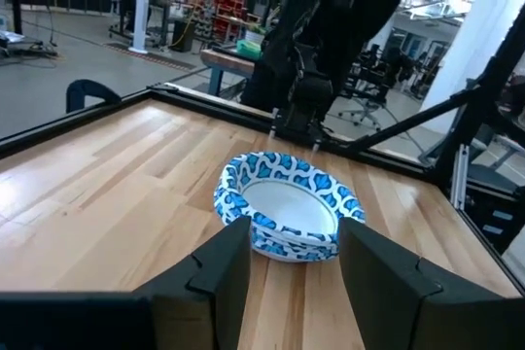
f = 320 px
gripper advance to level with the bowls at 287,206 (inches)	11.9
